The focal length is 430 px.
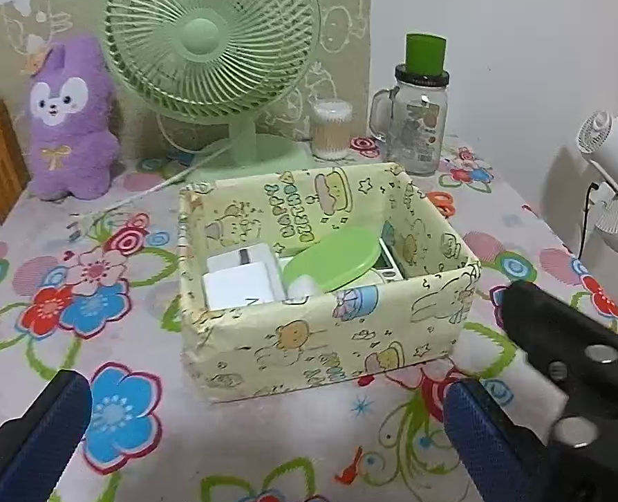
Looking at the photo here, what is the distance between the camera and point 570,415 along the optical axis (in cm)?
6.3

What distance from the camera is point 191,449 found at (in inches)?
10.30

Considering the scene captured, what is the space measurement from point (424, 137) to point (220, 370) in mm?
407

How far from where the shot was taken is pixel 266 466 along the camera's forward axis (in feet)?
0.838

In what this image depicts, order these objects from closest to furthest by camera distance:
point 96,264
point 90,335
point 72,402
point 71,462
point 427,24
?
point 72,402, point 71,462, point 90,335, point 96,264, point 427,24

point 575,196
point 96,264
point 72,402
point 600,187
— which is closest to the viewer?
point 72,402

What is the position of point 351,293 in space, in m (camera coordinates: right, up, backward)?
(0.025, -0.025, -0.247)

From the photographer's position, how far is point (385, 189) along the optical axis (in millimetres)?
388

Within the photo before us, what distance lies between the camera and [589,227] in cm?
70.8

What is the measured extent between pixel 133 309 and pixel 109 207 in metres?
0.196

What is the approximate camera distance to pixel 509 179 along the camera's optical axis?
2.626ft

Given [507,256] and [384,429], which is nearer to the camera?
[384,429]

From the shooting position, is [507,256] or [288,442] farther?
[507,256]

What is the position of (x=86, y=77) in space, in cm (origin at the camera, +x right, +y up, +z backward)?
(-28.3, 22.7, -46.2)

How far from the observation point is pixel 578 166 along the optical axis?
2.691ft

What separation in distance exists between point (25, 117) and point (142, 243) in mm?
325

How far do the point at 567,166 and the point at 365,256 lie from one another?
2.422 ft

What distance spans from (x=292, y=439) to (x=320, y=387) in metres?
0.048

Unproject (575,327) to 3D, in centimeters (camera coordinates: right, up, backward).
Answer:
(6.6, -1.8, -8.8)

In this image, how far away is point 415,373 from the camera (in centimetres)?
31.8

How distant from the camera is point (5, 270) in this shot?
0.397 metres

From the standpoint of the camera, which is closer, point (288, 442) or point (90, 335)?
point (288, 442)

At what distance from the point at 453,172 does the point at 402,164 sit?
83mm
